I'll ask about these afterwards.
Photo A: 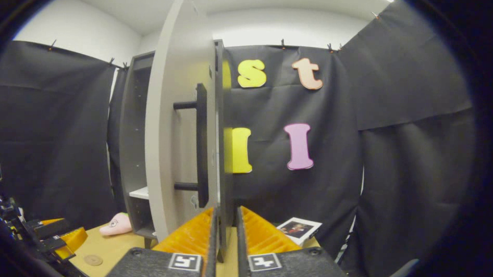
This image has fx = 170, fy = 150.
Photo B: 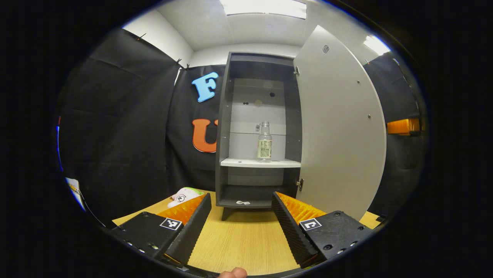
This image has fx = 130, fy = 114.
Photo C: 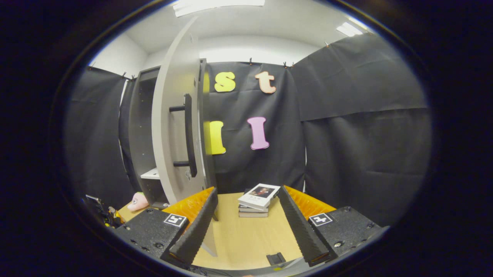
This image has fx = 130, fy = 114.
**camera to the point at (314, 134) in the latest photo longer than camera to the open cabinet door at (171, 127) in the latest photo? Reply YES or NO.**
YES.

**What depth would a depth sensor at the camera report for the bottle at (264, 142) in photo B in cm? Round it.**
52 centimetres.

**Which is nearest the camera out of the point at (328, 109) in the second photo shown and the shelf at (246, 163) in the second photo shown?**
The point at (328, 109) in the second photo shown.

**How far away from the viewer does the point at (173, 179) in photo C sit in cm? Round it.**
16 centimetres.

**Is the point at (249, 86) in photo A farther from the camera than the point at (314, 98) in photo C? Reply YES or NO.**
YES.

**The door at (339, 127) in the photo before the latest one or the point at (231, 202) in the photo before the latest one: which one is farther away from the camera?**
The point at (231, 202) in the photo before the latest one.

